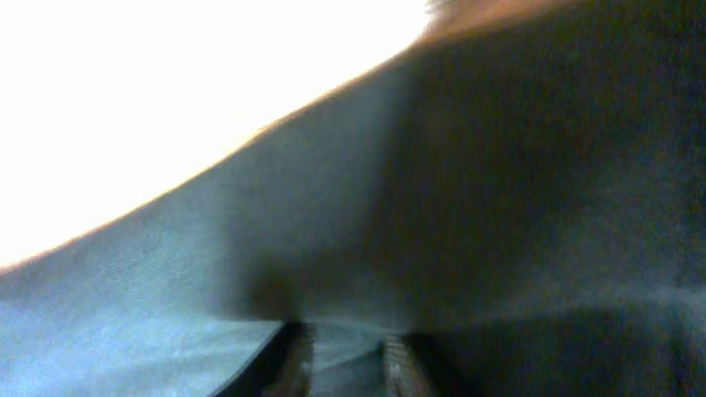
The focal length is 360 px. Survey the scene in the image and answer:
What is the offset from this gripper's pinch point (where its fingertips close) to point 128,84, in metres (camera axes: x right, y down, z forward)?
(-0.048, -0.059, -0.017)

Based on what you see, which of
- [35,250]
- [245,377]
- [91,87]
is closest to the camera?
[245,377]

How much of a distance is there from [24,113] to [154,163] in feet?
0.12

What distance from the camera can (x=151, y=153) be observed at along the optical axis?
8.6cm

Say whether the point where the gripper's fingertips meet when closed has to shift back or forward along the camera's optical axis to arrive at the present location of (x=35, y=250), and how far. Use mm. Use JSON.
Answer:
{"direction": "forward", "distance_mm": 19}

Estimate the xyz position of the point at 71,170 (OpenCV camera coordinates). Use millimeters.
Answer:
(-75, -7, 95)

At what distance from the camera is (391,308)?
0.09m

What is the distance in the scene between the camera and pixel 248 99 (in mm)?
74

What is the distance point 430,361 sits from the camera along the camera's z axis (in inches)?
2.53

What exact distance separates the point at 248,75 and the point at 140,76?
2.5 cm

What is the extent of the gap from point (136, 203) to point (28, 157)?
1.28 inches

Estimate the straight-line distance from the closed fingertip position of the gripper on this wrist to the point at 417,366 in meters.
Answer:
0.04

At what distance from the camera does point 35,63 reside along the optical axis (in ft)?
0.26

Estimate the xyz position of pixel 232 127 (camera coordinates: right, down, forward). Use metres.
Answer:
(-0.026, -0.015, 0.078)

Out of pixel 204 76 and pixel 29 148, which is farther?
pixel 29 148

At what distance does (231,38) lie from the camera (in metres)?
0.07

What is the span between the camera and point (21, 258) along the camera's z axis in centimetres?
11.7

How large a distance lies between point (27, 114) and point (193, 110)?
48 millimetres

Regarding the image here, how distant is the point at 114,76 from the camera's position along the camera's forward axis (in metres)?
0.08

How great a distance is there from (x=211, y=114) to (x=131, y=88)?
0.02 m

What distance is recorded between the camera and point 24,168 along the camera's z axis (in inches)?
3.88

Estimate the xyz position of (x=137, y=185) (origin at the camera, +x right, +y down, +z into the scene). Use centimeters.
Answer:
(-5.5, -0.3, 9.2)

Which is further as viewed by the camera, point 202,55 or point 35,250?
point 35,250

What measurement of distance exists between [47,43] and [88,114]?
0.052 feet

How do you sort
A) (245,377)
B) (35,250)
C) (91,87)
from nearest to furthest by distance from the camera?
(245,377) < (91,87) < (35,250)
